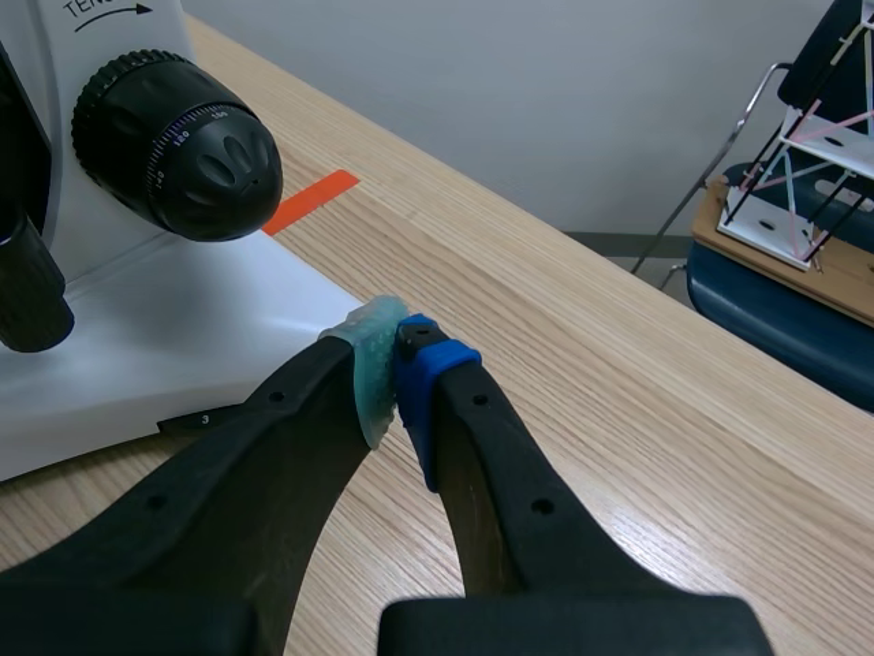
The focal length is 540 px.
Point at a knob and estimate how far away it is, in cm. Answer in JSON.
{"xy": [206, 152], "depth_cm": 16.4}
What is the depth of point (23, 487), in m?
0.23
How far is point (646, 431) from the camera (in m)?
0.29
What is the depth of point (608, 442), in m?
0.28
